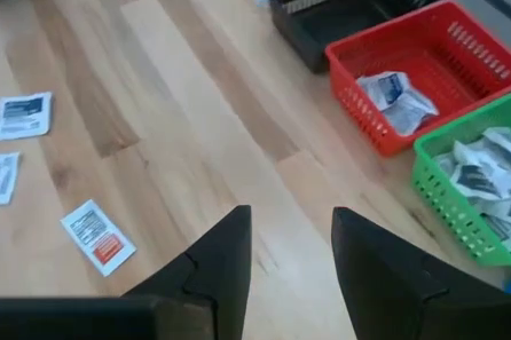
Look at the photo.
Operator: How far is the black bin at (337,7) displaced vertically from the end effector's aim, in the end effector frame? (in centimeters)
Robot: Up by 6.6 centimeters
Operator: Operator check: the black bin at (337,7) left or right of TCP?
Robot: Right
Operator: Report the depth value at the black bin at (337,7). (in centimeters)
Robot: About 43.7 centimeters
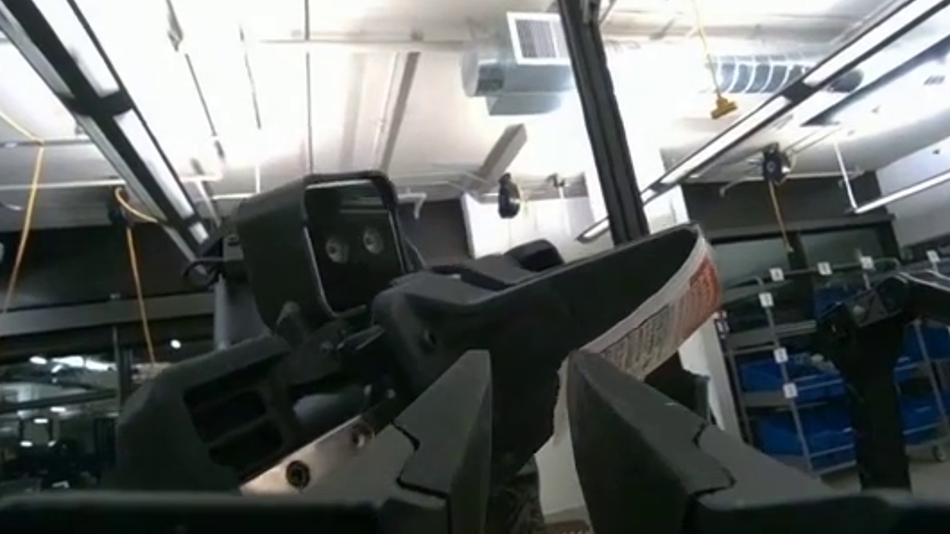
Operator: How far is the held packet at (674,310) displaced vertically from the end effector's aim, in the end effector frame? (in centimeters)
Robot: Up by 0.2 centimeters
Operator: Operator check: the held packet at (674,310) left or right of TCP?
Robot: Right
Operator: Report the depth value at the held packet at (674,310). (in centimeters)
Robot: About 13.5 centimeters
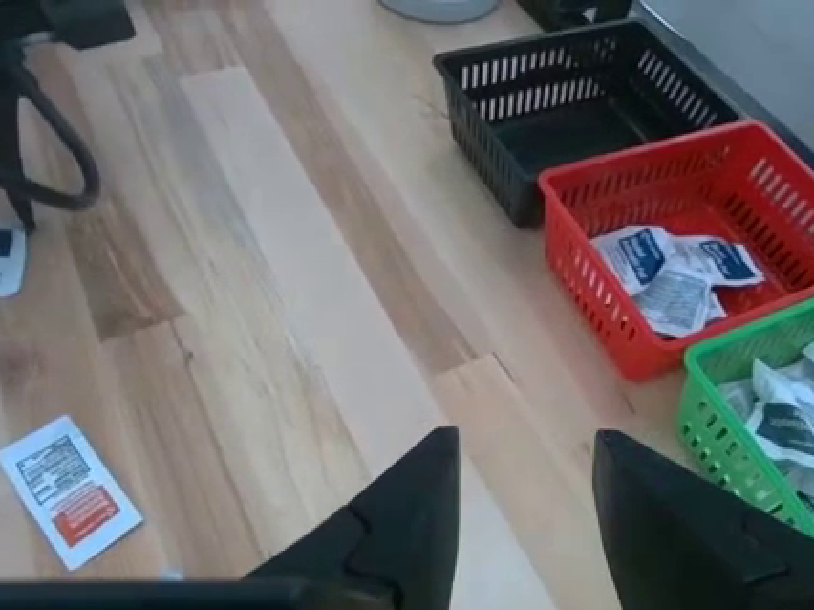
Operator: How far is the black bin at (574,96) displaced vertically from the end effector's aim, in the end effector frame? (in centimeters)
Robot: Up by 6.6 centimeters
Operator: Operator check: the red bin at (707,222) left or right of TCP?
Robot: Right
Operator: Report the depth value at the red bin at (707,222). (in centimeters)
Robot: About 38.7 centimeters
